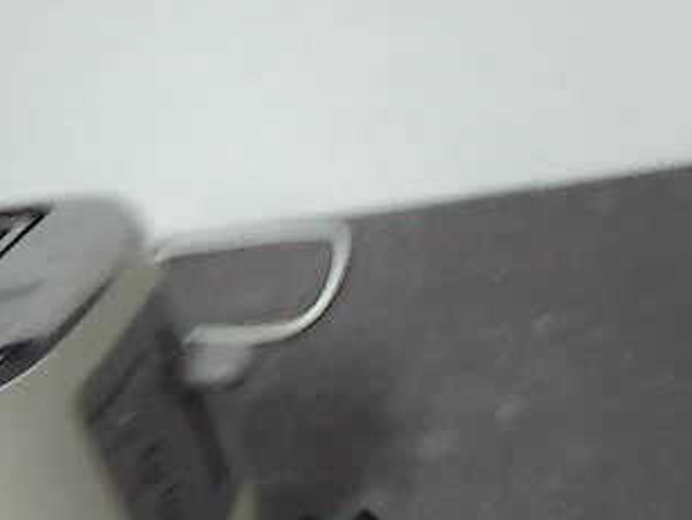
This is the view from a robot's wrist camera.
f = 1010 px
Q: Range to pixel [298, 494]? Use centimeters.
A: ~50.1 centimeters
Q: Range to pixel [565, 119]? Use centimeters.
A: ~72.5 centimeters
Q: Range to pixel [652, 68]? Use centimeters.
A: ~69.5 centimeters
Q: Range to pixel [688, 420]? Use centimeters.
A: ~48.1 centimeters
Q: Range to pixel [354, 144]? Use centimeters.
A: ~76.4 centimeters
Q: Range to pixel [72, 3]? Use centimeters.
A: ~74.9 centimeters
